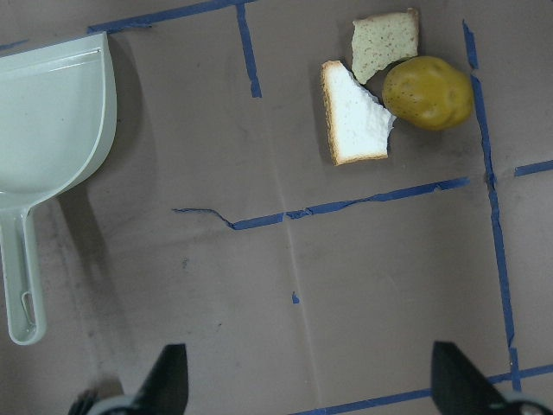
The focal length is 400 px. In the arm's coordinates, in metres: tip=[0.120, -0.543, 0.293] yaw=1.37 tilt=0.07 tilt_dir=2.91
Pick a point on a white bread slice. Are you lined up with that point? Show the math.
White bread slice: at (359, 123)
Where the gripper would land: (289, 247)
Error right in the picture ≈ 0.078 m
Error up in the picture ≈ 0.134 m
Picture right, in the arm's axes = (cos(yaw), sin(yaw)) = (cos(1.37), sin(1.37)) = (0.199, 0.980)
Picture up, in the arm's axes = (-sin(yaw), cos(yaw)) = (-0.980, 0.199)
Move = error right · picture right + error up · picture up = 0.078 · (0.199, 0.980) + 0.134 · (-0.980, 0.199) = (-0.116, 0.103) m
New position = tip + move = (0.120, -0.543) + (-0.116, 0.103) = (0.004, -0.440) m
Length of the move = √((-0.116)² + 0.103²) = 0.155 m
Lined up (within 0.02 m)? 0.155 ≥ 0.02, so no
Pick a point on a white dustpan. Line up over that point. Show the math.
White dustpan: at (58, 105)
Where the gripper would land: (289, 247)
Error right in the picture ≈ -0.250 m
Error up in the picture ≈ 0.163 m
Picture right, in the arm's axes = (cos(yaw), sin(yaw)) = (cos(1.37), sin(1.37)) = (0.199, 0.980)
Picture up, in the arm's axes = (-sin(yaw), cos(yaw)) = (-0.980, 0.199)
Move = error right · picture right + error up · picture up = -0.250 · (0.199, 0.980) + 0.163 · (-0.980, 0.199) = (-0.209, -0.213) m
New position = tip + move = (0.120, -0.543) + (-0.209, -0.213) = (-0.089, -0.756) m
Length of the move = √((-0.209)² + (-0.213)²) = 0.298 m
Lined up before moving (within 0.02 m)? 0.298 ≥ 0.02, so no
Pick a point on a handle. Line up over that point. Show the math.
Handle: at (18, 241)
Where the gripper would land: (289, 247)
Error right in the picture ≈ -0.268 m
Error up in the picture ≈ 0.021 m
Picture right, in the arm's axes = (cos(yaw), sin(yaw)) = (cos(1.37), sin(1.37)) = (0.199, 0.980)
Picture up, in the arm's axes = (-sin(yaw), cos(yaw)) = (-0.980, 0.199)
Move = error right · picture right + error up · picture up = -0.268 · (0.199, 0.980) + 0.021 · (-0.980, 0.199) = (-0.074, -0.258) m
New position = tip + move = (0.120, -0.543) + (-0.074, -0.258) = (0.046, -0.801) m
Length of the move = √((-0.074)² + (-0.258)²) = 0.268 m
Lined up before moving (within 0.02 m)? 0.268 ≥ 0.02, so no
